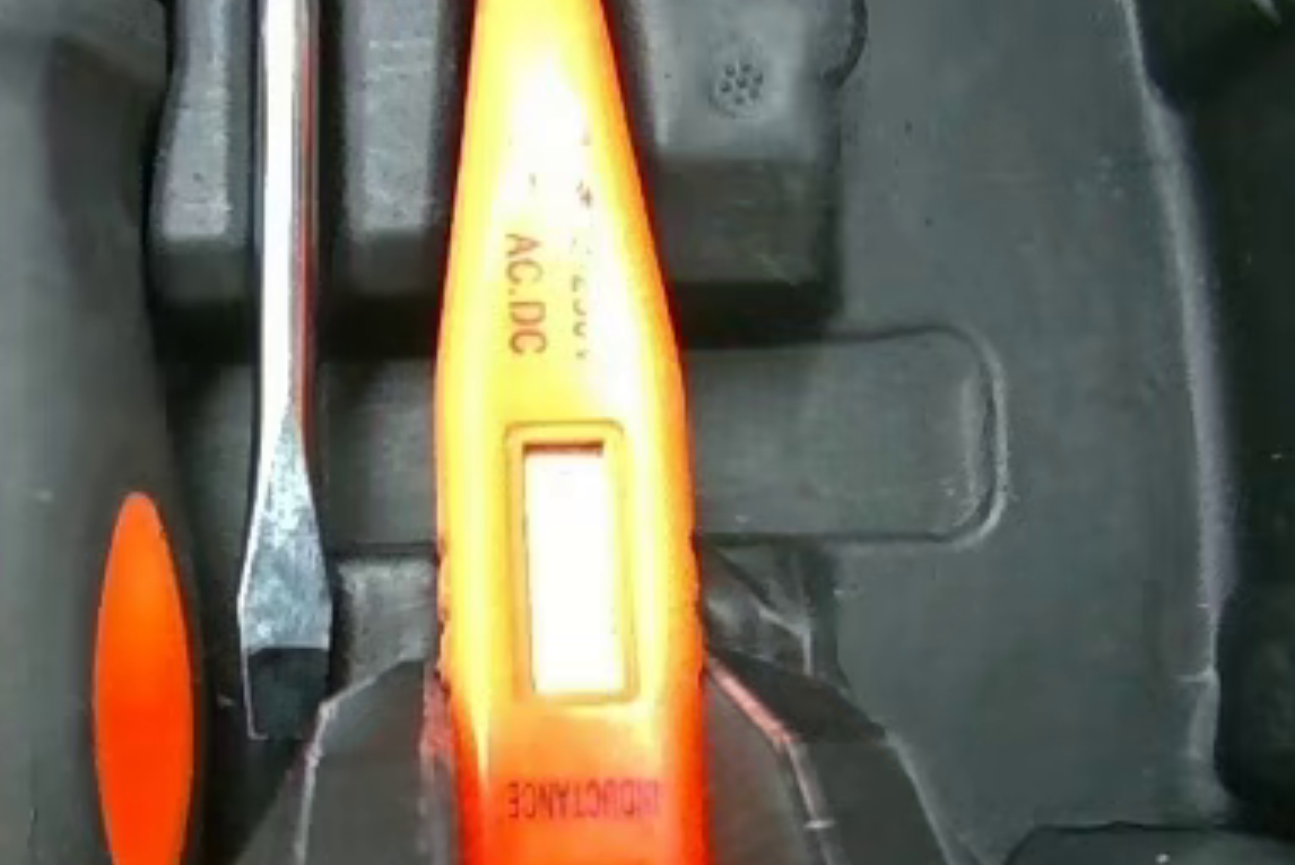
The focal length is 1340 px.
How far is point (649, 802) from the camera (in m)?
0.088
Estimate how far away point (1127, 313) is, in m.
0.123
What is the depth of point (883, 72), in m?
0.125
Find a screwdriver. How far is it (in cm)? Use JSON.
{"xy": [18, 737], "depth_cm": 9.8}
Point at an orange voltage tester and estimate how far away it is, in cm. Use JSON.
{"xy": [561, 330], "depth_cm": 9.7}
